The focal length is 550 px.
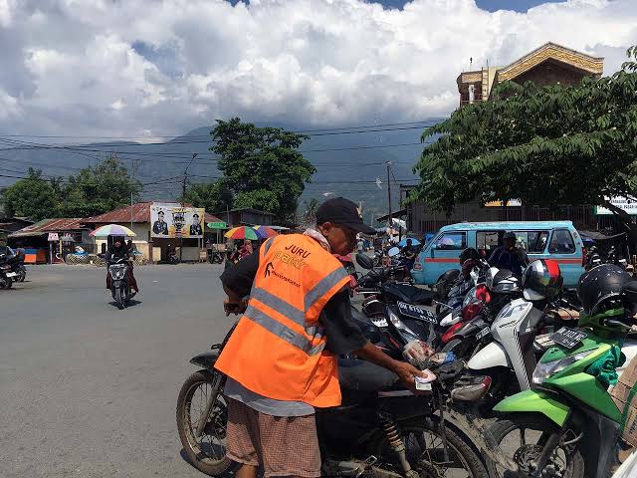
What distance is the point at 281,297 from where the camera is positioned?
228cm

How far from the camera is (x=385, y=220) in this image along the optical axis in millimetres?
62156

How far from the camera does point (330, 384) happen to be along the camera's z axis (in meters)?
2.40

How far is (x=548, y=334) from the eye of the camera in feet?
14.4

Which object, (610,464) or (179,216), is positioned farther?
(179,216)

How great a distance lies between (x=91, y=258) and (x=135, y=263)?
3.35 meters

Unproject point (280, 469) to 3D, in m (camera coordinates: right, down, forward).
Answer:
(-0.16, 0.98, 2.33)

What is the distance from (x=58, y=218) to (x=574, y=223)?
43.6m

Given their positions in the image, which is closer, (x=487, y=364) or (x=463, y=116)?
(x=487, y=364)

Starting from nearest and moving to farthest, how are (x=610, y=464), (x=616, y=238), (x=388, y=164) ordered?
1. (x=610, y=464)
2. (x=616, y=238)
3. (x=388, y=164)

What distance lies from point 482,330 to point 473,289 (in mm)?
1384

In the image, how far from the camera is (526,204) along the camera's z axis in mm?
9469

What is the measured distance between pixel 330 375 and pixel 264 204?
43909 mm

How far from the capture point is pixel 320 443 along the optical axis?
273 centimetres

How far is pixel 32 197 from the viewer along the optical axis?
50938 millimetres

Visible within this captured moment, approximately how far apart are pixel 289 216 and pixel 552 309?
47.4 meters

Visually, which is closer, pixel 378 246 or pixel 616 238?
pixel 616 238

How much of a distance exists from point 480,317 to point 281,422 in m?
3.24

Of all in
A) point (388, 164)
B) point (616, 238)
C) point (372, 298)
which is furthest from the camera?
point (388, 164)

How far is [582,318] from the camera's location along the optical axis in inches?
127

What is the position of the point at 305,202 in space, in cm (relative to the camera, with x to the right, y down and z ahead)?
(-191, -518, 7844)

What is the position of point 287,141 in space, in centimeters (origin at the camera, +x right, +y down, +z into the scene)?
(-273, -846, 4800)

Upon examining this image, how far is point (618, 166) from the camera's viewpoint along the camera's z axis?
26.6 ft
